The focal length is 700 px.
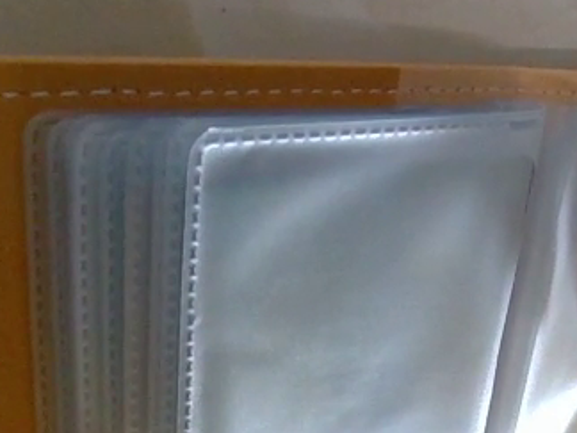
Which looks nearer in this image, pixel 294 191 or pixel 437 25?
pixel 294 191

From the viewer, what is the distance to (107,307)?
0.08 meters

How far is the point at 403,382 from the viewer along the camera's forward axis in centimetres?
10.2

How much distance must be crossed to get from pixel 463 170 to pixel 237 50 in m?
0.03

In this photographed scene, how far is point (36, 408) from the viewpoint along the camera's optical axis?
8.6 cm

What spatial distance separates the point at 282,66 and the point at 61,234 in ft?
0.11

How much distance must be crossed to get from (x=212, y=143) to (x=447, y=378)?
0.184 feet

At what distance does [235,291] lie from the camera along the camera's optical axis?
82 millimetres

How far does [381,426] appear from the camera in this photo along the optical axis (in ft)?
0.34

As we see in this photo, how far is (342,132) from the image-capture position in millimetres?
84

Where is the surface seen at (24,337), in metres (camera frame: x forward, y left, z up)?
(0.083, 0.031, -0.014)

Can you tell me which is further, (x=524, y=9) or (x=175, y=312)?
(x=524, y=9)

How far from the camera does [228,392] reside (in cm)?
8.6

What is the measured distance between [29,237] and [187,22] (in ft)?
0.10

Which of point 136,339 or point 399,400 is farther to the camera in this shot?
point 399,400

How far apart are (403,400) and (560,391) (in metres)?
0.04

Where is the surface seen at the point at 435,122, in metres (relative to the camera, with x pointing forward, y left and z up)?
(0.091, -0.019, 0.012)

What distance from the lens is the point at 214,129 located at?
0.08 m

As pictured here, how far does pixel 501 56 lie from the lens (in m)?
0.11

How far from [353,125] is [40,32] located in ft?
0.12

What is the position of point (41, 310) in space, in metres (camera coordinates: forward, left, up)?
(0.082, 0.029, -0.011)
